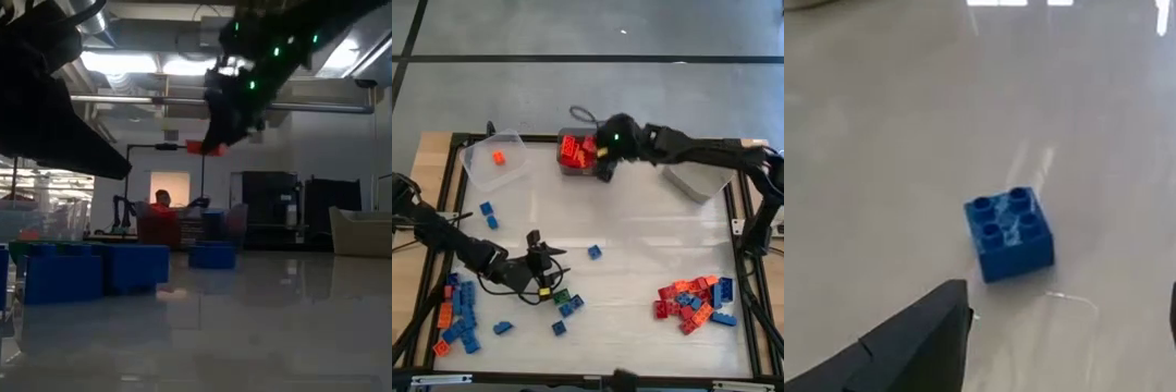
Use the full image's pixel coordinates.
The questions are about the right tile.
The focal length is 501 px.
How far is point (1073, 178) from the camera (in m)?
0.253
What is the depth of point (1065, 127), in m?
0.283
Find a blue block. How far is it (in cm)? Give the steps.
Position in the image: (1010, 235)
Endpoints: (999, 193), (1022, 273)
Size in the image = √((1022 - 999)² + (273 - 193)²) = 83 px
Actual size ≈ 3.6 cm
Distance from the camera = focal length · actual size / size in the image = 501 · 3.6 / 83 = 21.7 cm
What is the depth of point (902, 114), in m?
0.310
